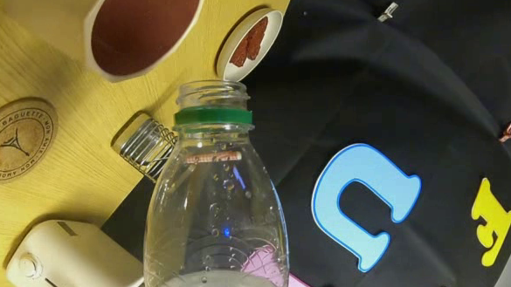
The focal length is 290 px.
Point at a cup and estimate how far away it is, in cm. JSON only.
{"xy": [68, 4], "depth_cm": 7.8}
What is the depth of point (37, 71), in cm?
18.2
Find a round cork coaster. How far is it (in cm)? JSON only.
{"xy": [14, 138], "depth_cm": 20.5}
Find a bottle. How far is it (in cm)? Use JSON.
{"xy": [216, 234], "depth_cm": 9.7}
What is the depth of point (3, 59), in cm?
14.3
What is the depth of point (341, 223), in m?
0.679
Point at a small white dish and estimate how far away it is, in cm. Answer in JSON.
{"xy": [231, 72], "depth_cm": 55.6}
